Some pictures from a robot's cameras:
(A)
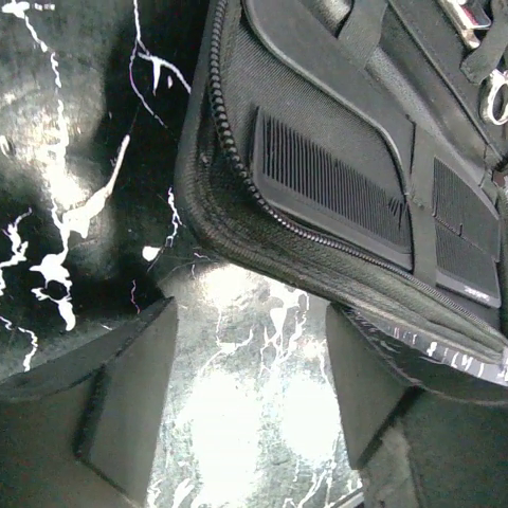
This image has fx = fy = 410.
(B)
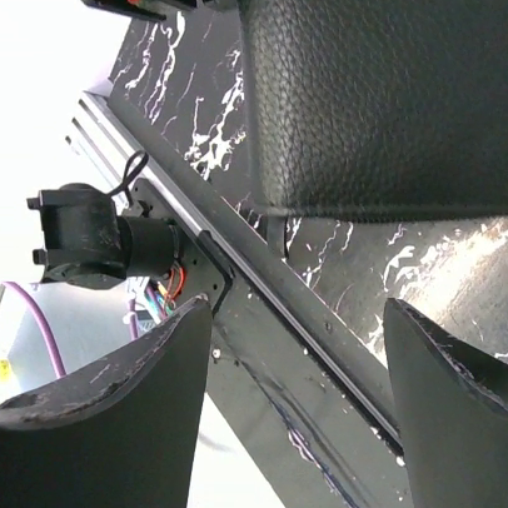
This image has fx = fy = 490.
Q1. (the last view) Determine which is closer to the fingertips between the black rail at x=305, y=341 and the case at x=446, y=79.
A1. case

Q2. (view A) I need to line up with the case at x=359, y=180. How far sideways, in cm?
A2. 3.9 to the right

